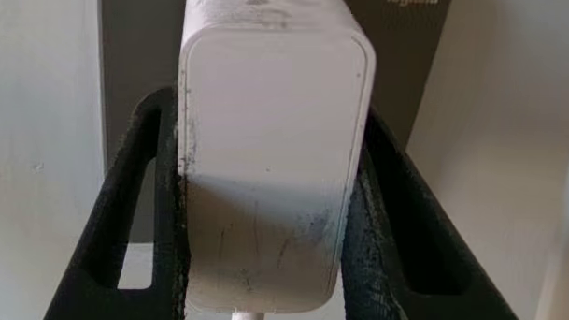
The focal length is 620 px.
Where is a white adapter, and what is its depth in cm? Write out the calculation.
Location: (278, 57)
Endpoints: (178, 127), (362, 136)
Apparent span = sqrt((362 - 178)^2 + (136 - 127)^2) = 184 px
Physical span ≈ 2.8 cm
Depth = focal length * physical span / apparent span = 620 * 2.8 / 184 = 9.4 cm
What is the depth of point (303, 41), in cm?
8.7
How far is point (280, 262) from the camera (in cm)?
10.6
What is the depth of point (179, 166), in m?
0.098
